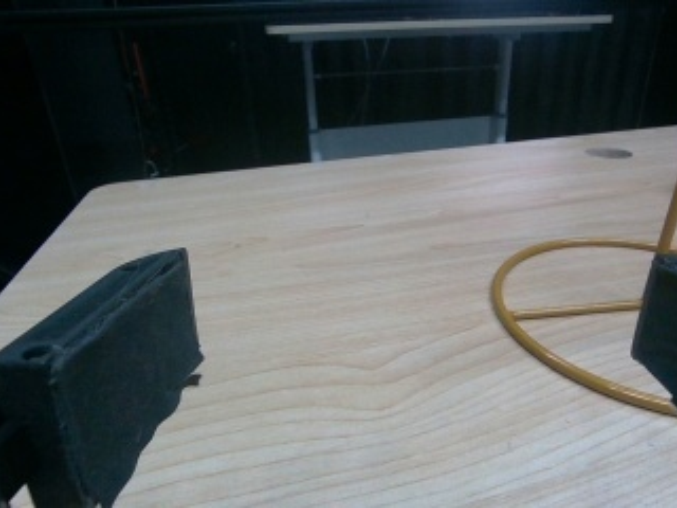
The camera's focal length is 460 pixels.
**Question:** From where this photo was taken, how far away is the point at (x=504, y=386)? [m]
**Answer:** It's roughly 0.189 m from the lens.

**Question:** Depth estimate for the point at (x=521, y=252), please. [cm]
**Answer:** Depth: 28.8 cm.

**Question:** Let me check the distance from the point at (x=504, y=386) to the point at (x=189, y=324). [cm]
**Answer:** That's roughly 14.5 cm.

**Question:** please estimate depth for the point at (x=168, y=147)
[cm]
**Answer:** It's roughly 179.0 cm from the lens.

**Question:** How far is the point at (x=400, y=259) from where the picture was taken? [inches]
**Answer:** The point at (x=400, y=259) sits about 11.8 in away.

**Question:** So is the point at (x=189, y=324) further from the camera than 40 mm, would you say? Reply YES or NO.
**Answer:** YES.

